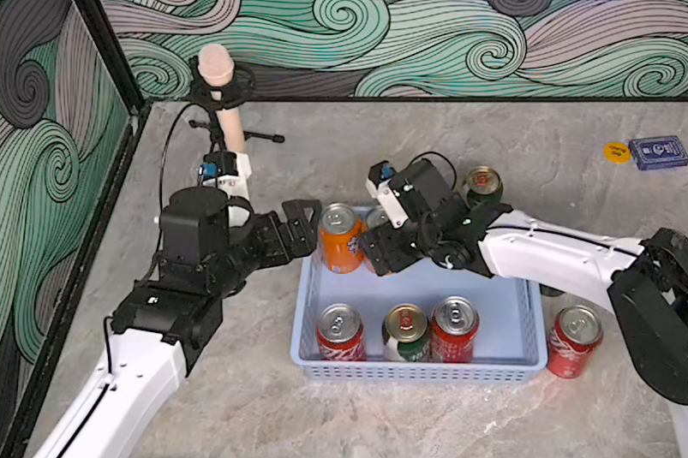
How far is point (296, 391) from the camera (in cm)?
87.2
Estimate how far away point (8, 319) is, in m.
0.887
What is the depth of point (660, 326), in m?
0.514
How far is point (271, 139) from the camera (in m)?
1.172
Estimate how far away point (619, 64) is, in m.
1.222
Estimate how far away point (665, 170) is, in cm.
113.4
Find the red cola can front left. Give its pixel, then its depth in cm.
(340, 328), 80.9 cm
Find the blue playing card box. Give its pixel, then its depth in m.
(665, 151), 1.133 m
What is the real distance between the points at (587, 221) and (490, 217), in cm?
41.4
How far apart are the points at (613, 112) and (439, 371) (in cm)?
65.1
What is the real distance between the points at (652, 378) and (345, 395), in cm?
45.3
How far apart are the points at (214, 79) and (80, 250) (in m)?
0.436
